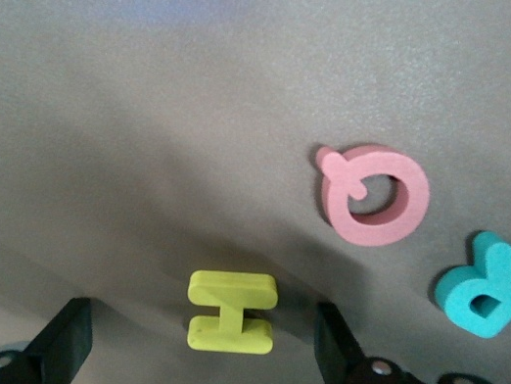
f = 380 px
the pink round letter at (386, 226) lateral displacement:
right: 6.2 cm
